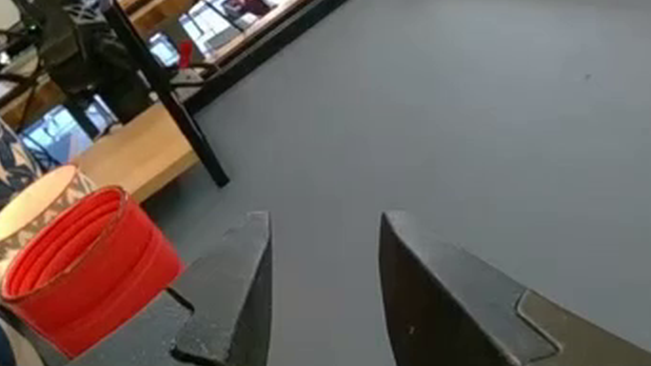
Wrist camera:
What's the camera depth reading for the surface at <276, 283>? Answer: About 35.7 centimeters
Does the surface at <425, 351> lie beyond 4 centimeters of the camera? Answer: Yes
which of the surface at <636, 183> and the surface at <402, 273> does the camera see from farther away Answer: The surface at <636, 183>
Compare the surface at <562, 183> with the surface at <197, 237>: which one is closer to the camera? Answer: The surface at <562, 183>
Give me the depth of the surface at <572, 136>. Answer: About 33.3 centimeters
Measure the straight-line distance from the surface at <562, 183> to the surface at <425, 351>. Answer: About 24.9 centimeters
